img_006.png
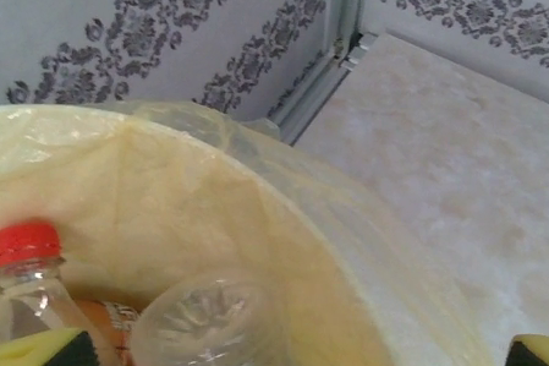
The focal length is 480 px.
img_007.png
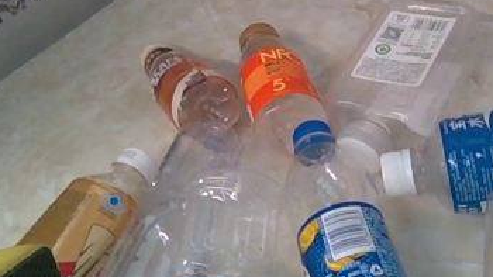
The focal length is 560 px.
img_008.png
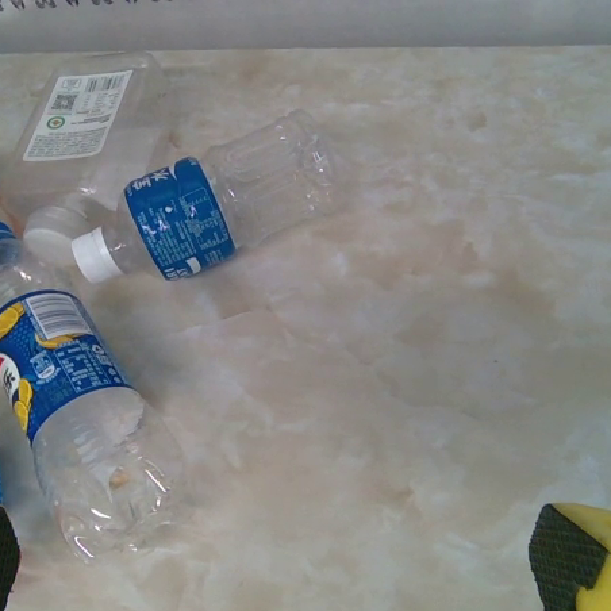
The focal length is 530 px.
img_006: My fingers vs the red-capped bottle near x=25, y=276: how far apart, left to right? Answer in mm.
It's 121 mm to the left.
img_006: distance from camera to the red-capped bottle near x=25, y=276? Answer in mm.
The camera is 211 mm from the red-capped bottle near x=25, y=276.
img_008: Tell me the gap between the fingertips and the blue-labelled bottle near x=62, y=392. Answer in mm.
I estimate 179 mm.
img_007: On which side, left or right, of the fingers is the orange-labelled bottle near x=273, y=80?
The orange-labelled bottle near x=273, y=80? left.
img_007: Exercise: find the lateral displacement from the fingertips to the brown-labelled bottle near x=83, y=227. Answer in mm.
166 mm to the left, roughly.
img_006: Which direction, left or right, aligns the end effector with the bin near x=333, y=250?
Right, as far as I can tell.
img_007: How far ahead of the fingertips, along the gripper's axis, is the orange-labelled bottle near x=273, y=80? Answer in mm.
About 319 mm.
